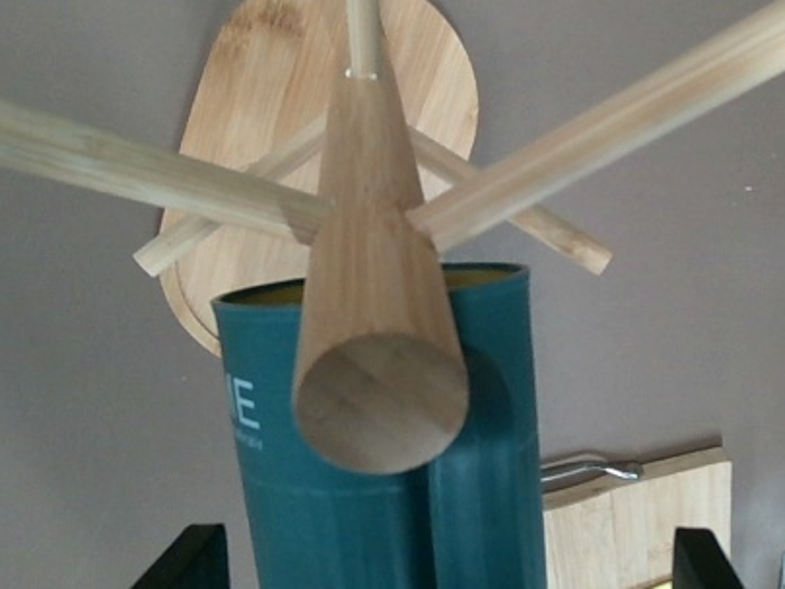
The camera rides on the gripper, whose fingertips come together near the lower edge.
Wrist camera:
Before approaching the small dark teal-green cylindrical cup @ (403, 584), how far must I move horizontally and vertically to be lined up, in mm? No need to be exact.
10 mm to the left / 0 mm down

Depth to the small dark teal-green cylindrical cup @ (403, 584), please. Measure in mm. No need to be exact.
about 158 mm

